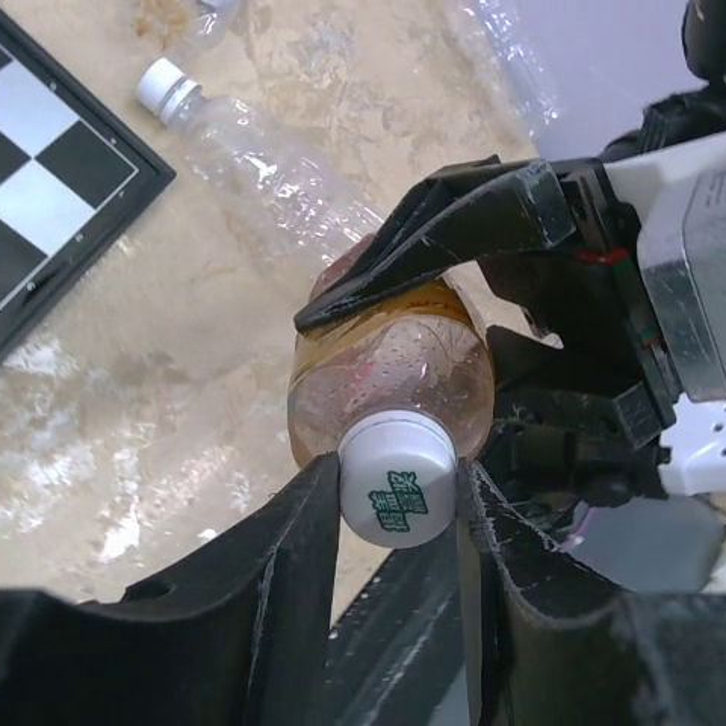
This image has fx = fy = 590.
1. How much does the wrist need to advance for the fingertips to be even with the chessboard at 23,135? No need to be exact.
Approximately 20 cm.
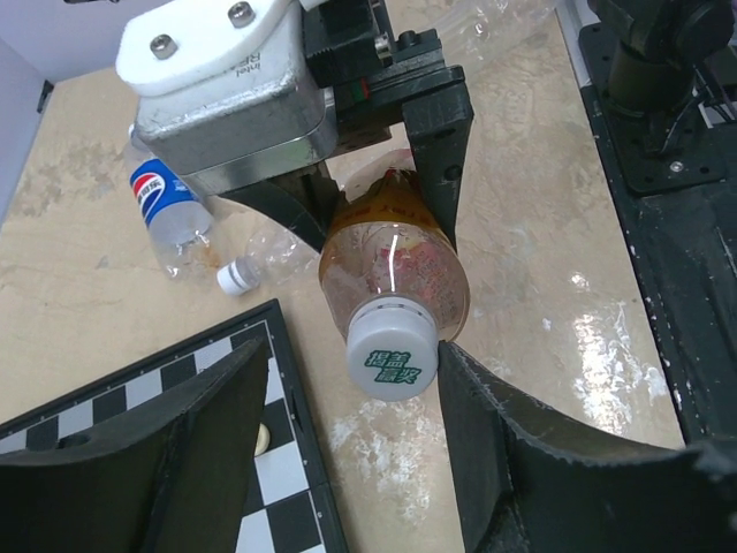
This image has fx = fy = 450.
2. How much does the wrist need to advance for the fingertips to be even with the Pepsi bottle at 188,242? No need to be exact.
Approximately 23 cm.
